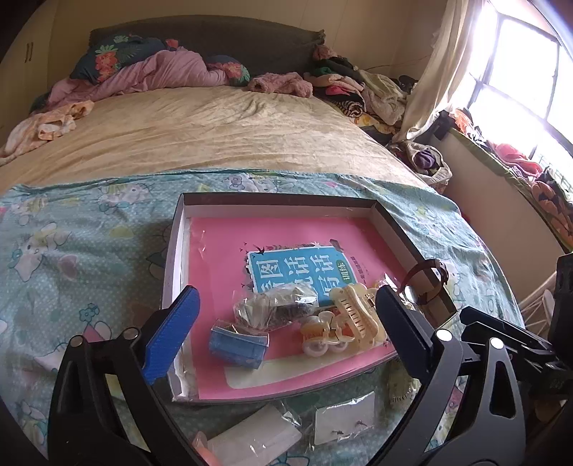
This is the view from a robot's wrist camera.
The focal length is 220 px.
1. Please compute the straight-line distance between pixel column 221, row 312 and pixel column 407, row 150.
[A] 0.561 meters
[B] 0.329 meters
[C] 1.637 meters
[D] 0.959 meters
C
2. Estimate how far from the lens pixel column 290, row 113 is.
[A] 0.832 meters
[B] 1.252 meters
A
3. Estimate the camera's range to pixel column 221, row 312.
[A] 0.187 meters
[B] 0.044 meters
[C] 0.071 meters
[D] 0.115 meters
A
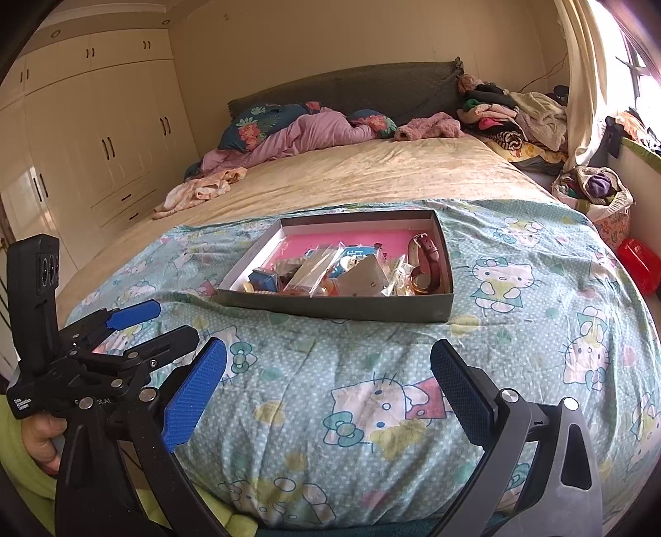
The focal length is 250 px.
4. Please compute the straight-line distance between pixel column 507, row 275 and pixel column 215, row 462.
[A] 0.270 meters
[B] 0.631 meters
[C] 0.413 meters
C
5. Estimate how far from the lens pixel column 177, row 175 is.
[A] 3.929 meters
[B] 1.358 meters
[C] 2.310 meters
C
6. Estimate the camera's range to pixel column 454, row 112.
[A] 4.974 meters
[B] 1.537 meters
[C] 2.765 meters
B
